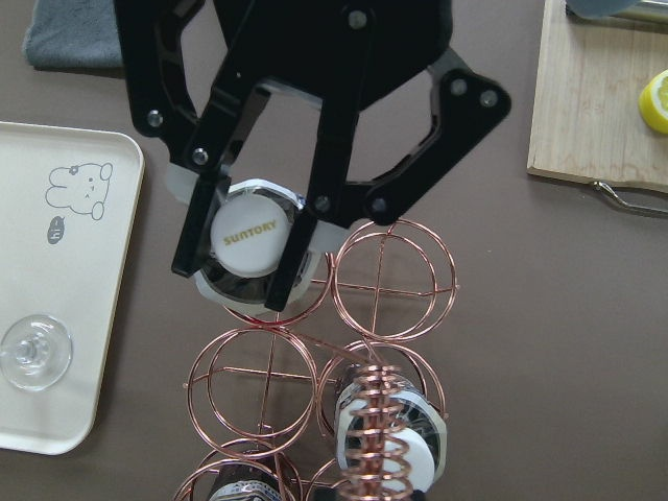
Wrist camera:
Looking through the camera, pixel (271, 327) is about 39.9cm away.
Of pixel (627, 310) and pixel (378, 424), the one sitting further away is pixel (627, 310).
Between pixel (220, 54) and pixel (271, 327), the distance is 29.9cm.
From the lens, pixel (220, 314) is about 45.9cm away.
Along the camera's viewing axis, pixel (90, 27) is 50.9cm out.
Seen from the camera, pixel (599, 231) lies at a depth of 46.2cm.
